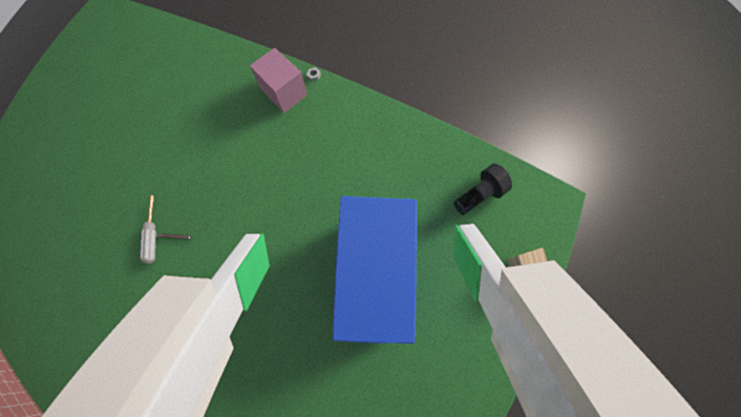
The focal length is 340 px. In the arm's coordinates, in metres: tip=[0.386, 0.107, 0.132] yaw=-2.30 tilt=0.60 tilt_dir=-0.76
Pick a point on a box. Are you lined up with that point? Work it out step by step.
Box: pixel (376, 271)
Where the gripper would land if lowered straight down: (365, 270)
Gap right in the image ≈ 0.008 m
Gap up in the image ≈ 0.000 m
Image right, in the arm's axes = (cos(yaw), sin(yaw)) = (cos(-2.30), sin(-2.30)) = (-0.666, -0.746)
Image up, in the arm's axes = (-sin(yaw), cos(yaw)) = (0.746, -0.666)
Move = gap right × image right + gap up × image up = 0.008 × (-0.666, -0.746) + 0.000 × (0.746, -0.666) = (-0.005, -0.006) m
Goal = tip + move = (0.386, 0.107) + (-0.005, -0.006) = (0.381, 0.101) m
Distance to move = √((-0.005)² + (-0.006)²) = 0.008 m
Lined up (within 0.02 m)? 0.008 < 0.02, so yes
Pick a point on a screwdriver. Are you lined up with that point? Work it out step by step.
Screwdriver: pixel (148, 240)
Where the gripper would land if lowered straight down: (365, 270)
Gap right in the image ≈ -0.266 m
Gap up in the image ≈ 0.036 m
Image right, in the arm's axes = (cos(yaw), sin(yaw)) = (cos(-2.30), sin(-2.30)) = (-0.666, -0.746)
Image up, in the arm's axes = (-sin(yaw), cos(yaw)) = (0.746, -0.666)
Move = gap right × image right + gap up × image up = -0.266 × (-0.666, -0.746) + 0.036 × (0.746, -0.666) = (0.204, 0.174) m
Goal = tip + move = (0.386, 0.107) + (0.204, 0.174) = (0.590, 0.281) m
Distance to move = √(0.204² + 0.174²) = 0.268 m
Lined up (within 0.02 m)? 0.268 ≥ 0.02, so no
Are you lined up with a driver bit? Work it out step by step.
Driver bit: pixel (174, 236)
Where the gripper would land if lowered straight down: (365, 270)
Gap right in the image ≈ -0.232 m
Gap up in the image ≈ 0.044 m
Image right, in the arm's axes = (cos(yaw), sin(yaw)) = (cos(-2.30), sin(-2.30)) = (-0.666, -0.746)
Image up, in the arm's axes = (-sin(yaw), cos(yaw)) = (0.746, -0.666)
Move = gap right × image right + gap up × image up = -0.232 × (-0.666, -0.746) + 0.044 × (0.746, -0.666) = (0.187, 0.144) m
Goal = tip + move = (0.386, 0.107) + (0.187, 0.144) = (0.573, 0.251) m
Distance to move = √(0.187² + 0.144²) = 0.236 m
Lined up (within 0.02 m)? 0.236 ≥ 0.02, so no
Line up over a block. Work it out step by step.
Block: pixel (279, 80)
Where the gripper would land if lowered straight down: (365, 270)
Gap right in the image ≈ -0.095 m
Gap up in the image ≈ 0.221 m
Image right, in the arm's axes = (cos(yaw), sin(yaw)) = (cos(-2.30), sin(-2.30)) = (-0.666, -0.746)
Image up, in the arm's axes = (-sin(yaw), cos(yaw)) = (0.746, -0.666)
Move = gap right × image right + gap up × image up = -0.095 × (-0.666, -0.746) + 0.221 × (0.746, -0.666) = (0.228, -0.076) m
Goal = tip + move = (0.386, 0.107) + (0.228, -0.076) = (0.614, 0.031) m
Distance to move = √(0.228² + (-0.076)²) = 0.240 m
Lined up before moving (within 0.02 m)? 0.240 ≥ 0.02, so no
